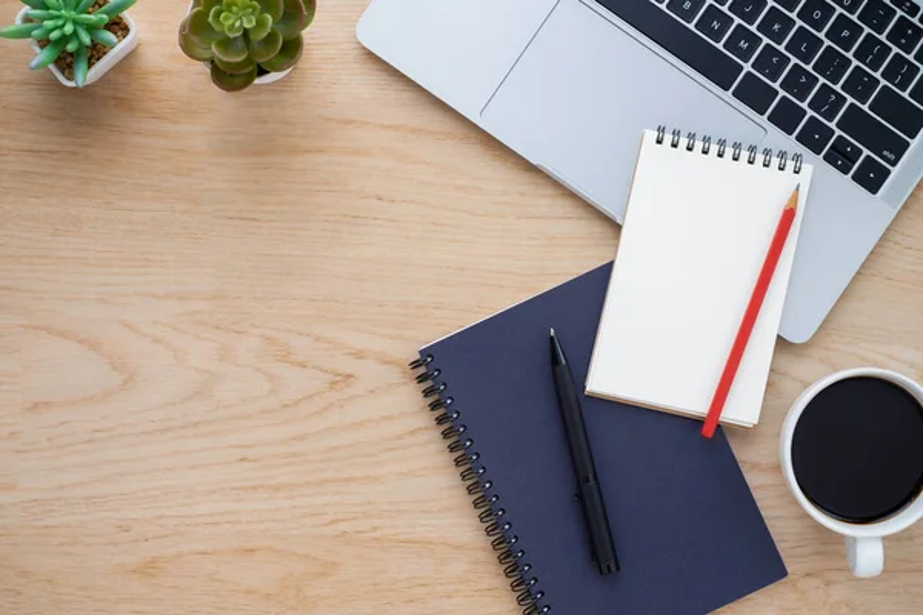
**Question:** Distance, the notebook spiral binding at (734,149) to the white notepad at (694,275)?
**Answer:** 0.077m.

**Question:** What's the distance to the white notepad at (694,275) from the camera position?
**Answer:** 0.915m.

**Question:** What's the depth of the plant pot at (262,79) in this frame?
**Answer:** 0.912m.

